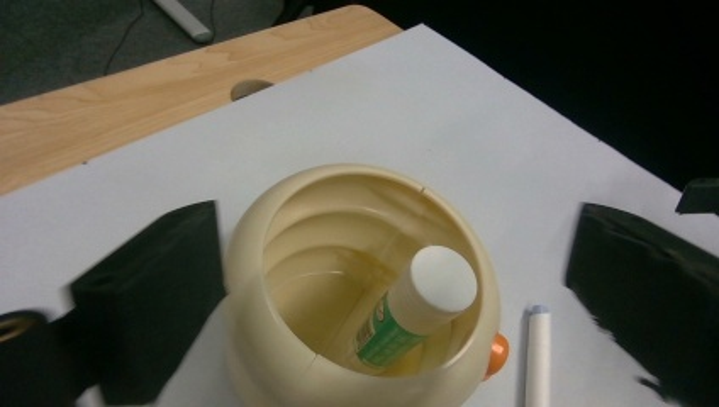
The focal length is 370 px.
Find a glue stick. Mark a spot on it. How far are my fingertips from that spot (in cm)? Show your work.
Where the fingertips would meet: at (393, 225), depth ≈ 11.2 cm
Glue stick: at (433, 292), depth ≈ 12.5 cm
Forward = object depth − fingertip depth = 12.5 − 11.2 = 1.3 cm
Right of the fingertips ≈ 1.5 cm
Down from the fingertips ≈ 2.4 cm
Total distance = √(forward² + right² + down²) = √(1.3² + 1.5² + 2.4²) = 3.1 cm
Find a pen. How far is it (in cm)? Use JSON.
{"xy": [540, 317], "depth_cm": 23.4}
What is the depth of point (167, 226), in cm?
7.8
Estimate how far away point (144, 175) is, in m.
0.236
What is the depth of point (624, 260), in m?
0.072
